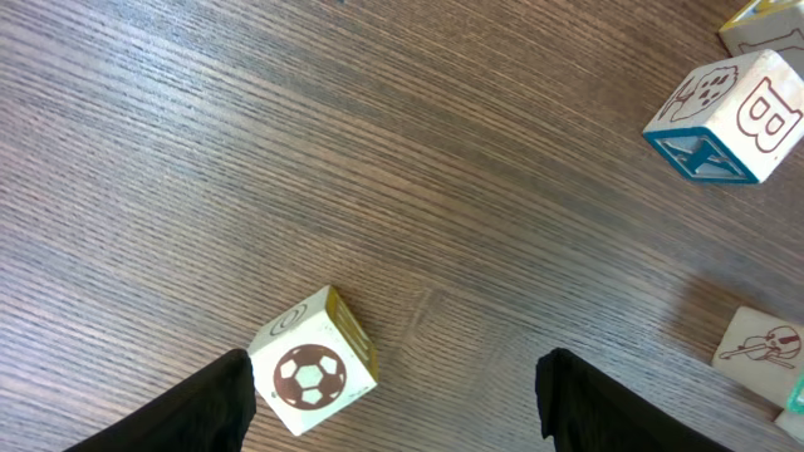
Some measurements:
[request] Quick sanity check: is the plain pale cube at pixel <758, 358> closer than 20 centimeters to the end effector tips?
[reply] Yep
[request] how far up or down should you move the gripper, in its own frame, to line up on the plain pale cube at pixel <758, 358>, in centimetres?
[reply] The TCP, moving up or down in the gripper's frame to center on the plain pale cube at pixel <758, 358>, needs to go 4.4 centimeters down.
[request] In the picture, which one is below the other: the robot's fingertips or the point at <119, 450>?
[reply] In the picture, the point at <119, 450> is below the robot's fingertips.
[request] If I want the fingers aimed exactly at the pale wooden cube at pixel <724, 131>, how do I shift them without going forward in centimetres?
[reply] 10.1 centimeters right and 4.4 centimeters up should do it.
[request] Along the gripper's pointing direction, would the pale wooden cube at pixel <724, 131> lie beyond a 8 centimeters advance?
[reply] Nope
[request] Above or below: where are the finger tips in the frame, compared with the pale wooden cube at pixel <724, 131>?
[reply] In the frame, the finger tips are below the pale wooden cube at pixel <724, 131>.
